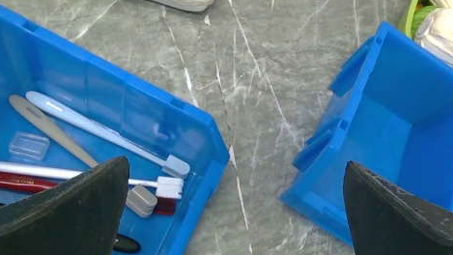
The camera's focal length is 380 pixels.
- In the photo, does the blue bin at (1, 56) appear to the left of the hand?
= yes
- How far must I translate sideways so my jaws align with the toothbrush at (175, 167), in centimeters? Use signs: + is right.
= -7.2
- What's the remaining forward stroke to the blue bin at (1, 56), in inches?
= 6.8
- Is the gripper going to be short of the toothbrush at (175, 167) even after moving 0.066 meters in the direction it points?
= yes
